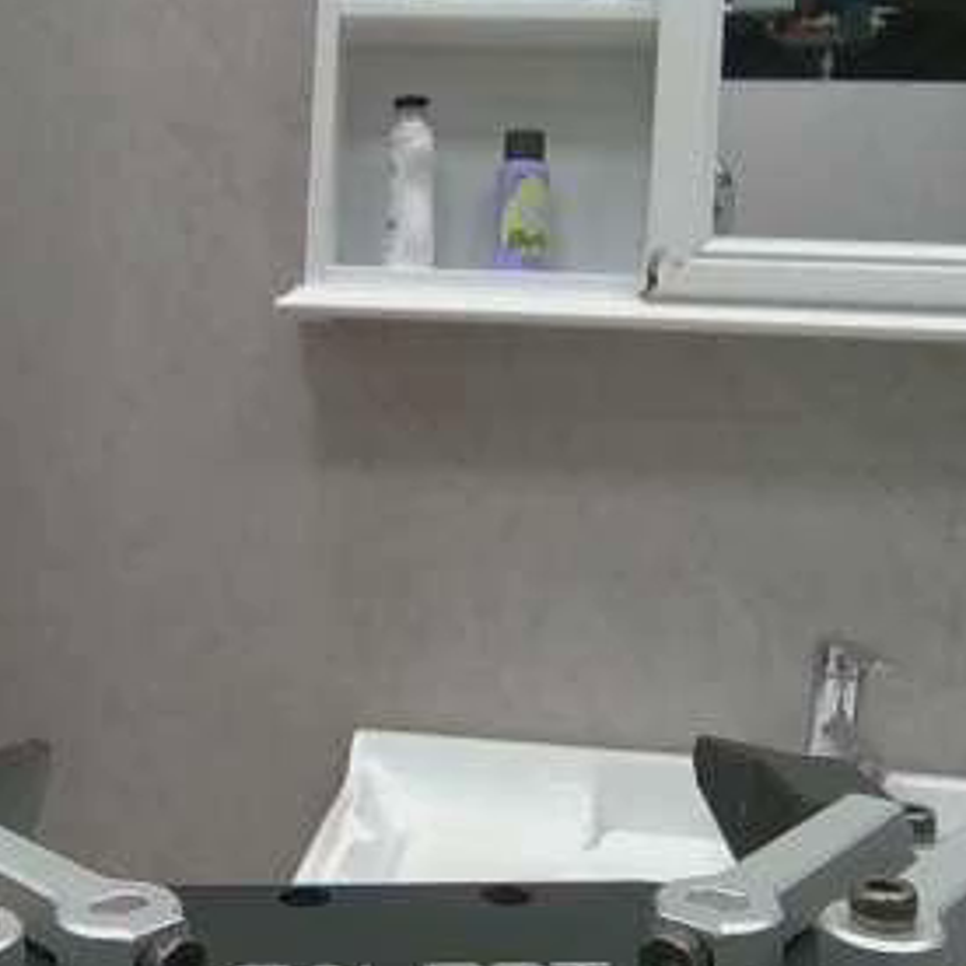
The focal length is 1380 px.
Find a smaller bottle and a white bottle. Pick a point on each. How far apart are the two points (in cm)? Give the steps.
Smaller bottle: at (526, 201), depth ≈ 112.5 cm
White bottle: at (411, 218), depth ≈ 114.1 cm
Difference across the image ≈ 9.4 cm
Depth difference = 114.1 − 112.5 = 1.6 cm
Total distance = √(difference across the image² + depth difference²) = √(9.4² + 1.6²) = 9.5 cm
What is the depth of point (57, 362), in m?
1.275
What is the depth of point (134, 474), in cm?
126.7
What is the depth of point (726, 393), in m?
1.176
